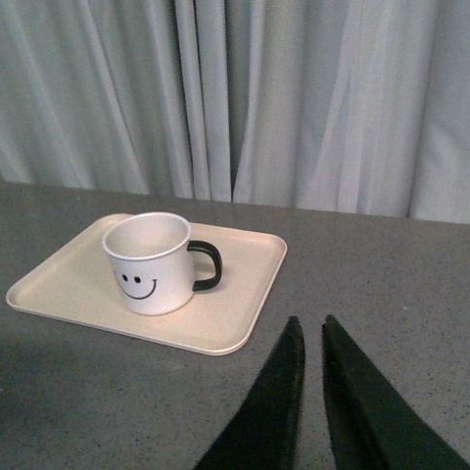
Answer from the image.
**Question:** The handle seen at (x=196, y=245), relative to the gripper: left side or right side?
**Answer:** left

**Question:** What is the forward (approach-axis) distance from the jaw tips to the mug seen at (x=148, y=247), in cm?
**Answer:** 32.2 centimetres

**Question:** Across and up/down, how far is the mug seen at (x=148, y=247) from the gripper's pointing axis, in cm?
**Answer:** left: 16.7 centimetres / down: 17.1 centimetres

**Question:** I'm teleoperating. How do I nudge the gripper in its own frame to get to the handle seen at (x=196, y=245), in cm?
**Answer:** left: 10.1 centimetres / down: 15.0 centimetres / forward: 29.2 centimetres

